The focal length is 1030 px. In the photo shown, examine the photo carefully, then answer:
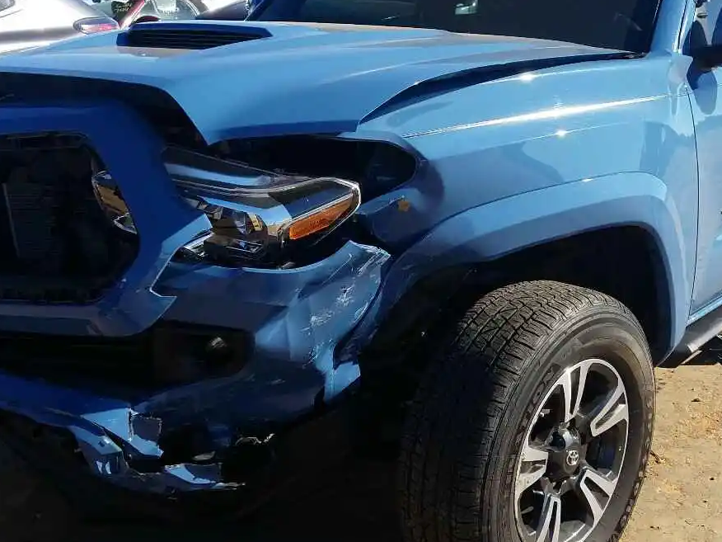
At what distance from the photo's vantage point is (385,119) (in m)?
2.25

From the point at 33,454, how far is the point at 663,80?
1926 mm

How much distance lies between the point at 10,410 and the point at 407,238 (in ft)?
3.02

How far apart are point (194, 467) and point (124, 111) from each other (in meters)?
0.77

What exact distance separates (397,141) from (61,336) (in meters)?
0.86

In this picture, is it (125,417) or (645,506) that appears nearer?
(125,417)

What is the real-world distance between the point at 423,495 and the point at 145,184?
0.91 meters

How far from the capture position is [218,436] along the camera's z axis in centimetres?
219

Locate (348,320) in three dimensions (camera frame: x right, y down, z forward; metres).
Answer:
(-0.03, 0.10, 2.18)

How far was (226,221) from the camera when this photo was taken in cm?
212

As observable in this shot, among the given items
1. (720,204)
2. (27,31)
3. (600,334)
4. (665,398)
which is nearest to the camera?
(600,334)

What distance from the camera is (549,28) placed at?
10.5ft

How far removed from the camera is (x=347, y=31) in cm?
302

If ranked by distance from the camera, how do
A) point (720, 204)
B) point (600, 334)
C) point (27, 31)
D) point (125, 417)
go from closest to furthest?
1. point (125, 417)
2. point (600, 334)
3. point (720, 204)
4. point (27, 31)

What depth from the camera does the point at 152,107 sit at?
89.4 inches

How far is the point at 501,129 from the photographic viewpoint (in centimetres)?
240

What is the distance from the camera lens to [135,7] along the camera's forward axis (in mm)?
11971

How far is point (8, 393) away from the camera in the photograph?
228 centimetres

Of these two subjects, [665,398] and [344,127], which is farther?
[665,398]

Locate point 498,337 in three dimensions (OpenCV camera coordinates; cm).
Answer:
(31, 15, 234)

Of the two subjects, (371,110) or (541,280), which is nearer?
(371,110)

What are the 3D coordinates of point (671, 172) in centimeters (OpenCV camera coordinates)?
(86, -27, 282)

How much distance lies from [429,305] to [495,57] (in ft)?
2.26
